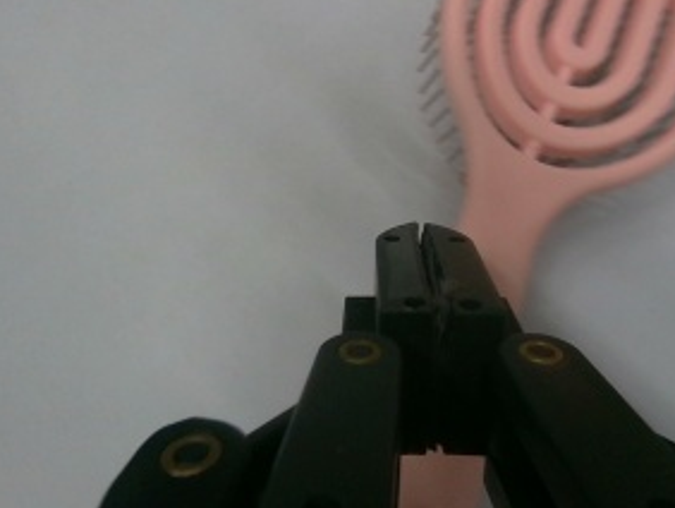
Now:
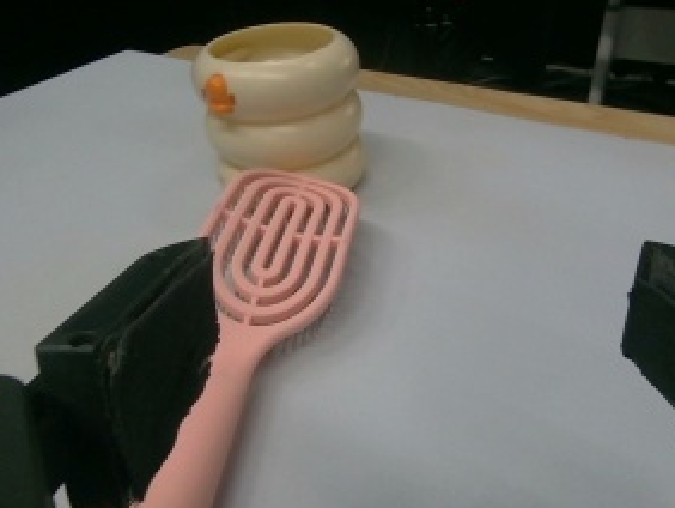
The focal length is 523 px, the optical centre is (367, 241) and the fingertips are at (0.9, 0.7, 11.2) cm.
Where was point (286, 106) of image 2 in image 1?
out of view
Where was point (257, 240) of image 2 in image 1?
out of view
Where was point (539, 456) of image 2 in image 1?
out of view
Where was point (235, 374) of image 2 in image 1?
[511, 254]
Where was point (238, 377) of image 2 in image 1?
[514, 257]
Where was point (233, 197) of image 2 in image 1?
out of view
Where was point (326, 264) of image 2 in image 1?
out of view
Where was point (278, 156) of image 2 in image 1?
out of view
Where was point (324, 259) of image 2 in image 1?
out of view
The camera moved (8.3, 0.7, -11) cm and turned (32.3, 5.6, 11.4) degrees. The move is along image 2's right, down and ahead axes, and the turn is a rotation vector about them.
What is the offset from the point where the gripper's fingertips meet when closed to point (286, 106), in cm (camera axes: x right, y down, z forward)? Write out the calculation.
In image 1: out of view, so can't triangulate
Estimated depth ≈ 29.5 cm
Right of the camera = (x - centre x) * depth / focal length = (286 - 367) * 29.5 / 523 = -4.6 cm
Down from the camera = (y - centre y) * depth / focal length = (106 - 241) * 29.5 / 523 = -7.6 cm
From the fingertips = (right, down, depth) - fingertips = (-4.6, -7.6, 29.5) - (0.9, 0.7, 11.2) = (-5.5, -8.3, 18.3) cm
Would closing now pinch that exact spot? no
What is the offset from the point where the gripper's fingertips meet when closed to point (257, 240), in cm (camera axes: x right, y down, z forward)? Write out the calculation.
In image 1: out of view, so can't triangulate
Estimated depth ≈ 26.2 cm
Right of the camera = (x - centre x) * depth / focal length = (257 - 367) * 26.2 / 523 = -5.5 cm
Down from the camera = (y - centre y) * depth / focal length = (240 - 241) * 26.2 / 523 = -0.1 cm
From the fingertips = (right, down, depth) - fingertips = (-5.5, -0.1, 26.2) - (0.9, 0.7, 11.2) = (-6.4, -0.8, 15.0) cm
Would closing now pinch that exact spot? no
